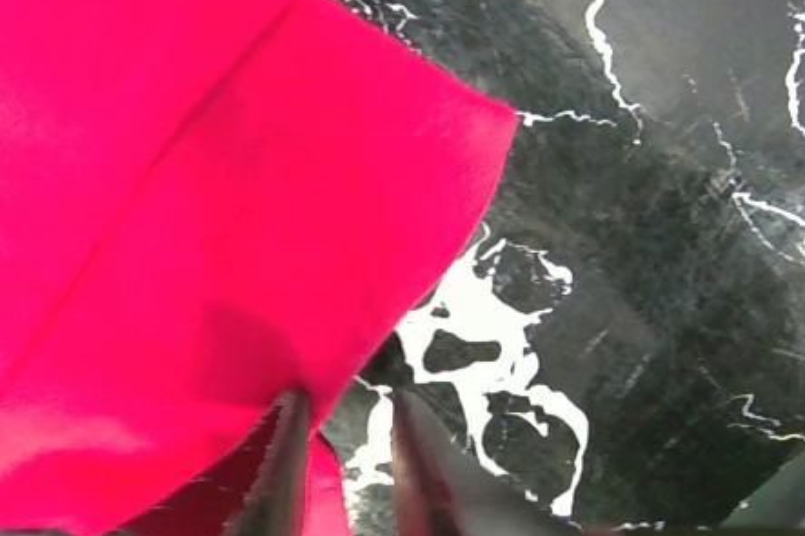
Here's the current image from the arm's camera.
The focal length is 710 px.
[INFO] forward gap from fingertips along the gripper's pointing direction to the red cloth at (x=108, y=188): 2.0 centimetres
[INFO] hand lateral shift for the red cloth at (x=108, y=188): left 4.3 centimetres
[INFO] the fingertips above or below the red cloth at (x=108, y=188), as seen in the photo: below
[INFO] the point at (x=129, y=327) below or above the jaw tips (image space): above
